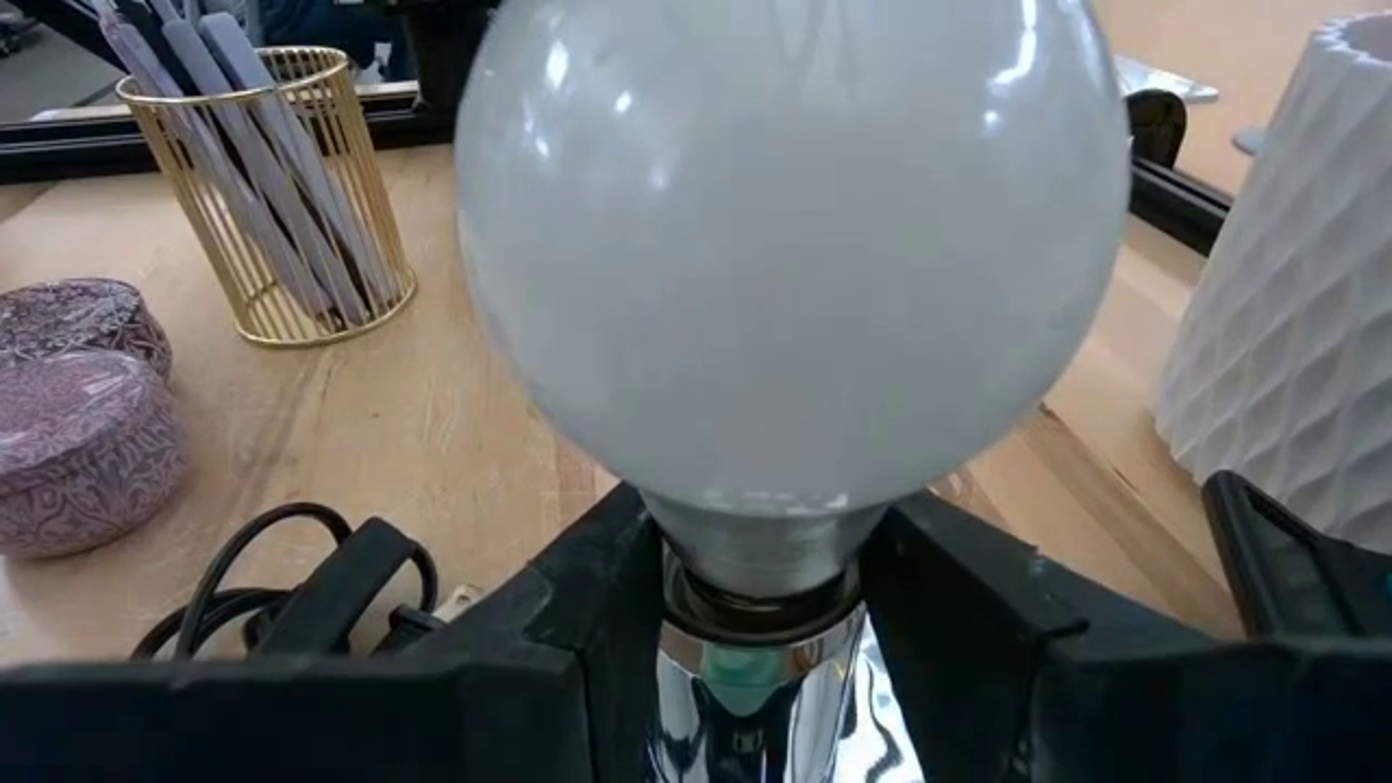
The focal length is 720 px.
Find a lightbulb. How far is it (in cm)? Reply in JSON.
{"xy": [794, 185], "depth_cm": 4.9}
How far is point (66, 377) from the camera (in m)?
0.216
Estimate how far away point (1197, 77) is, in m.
0.589
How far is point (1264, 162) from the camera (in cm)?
18.6
